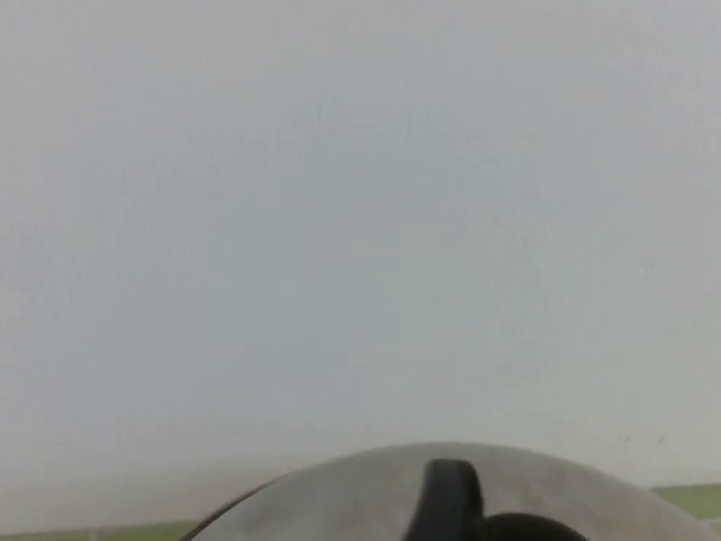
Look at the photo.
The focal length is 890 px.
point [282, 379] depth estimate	427 mm
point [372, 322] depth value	412 mm
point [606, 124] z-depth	373 mm
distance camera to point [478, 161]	374 mm
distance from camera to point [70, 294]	383 mm
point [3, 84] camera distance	333 mm
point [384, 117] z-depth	358 mm
